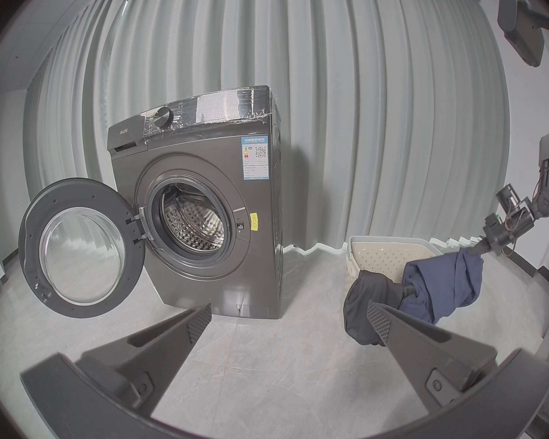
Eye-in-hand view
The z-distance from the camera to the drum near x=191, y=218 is 32 inches.
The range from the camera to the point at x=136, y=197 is 20 inches.
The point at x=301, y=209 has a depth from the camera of 42 inches.
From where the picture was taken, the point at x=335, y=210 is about 42 inches away.
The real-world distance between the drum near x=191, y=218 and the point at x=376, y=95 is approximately 49 inches.
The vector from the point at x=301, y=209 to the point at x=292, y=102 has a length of 26 inches.
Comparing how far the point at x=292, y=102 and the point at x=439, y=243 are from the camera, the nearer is the point at x=292, y=102.
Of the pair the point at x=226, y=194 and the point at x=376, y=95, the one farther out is the point at x=376, y=95.
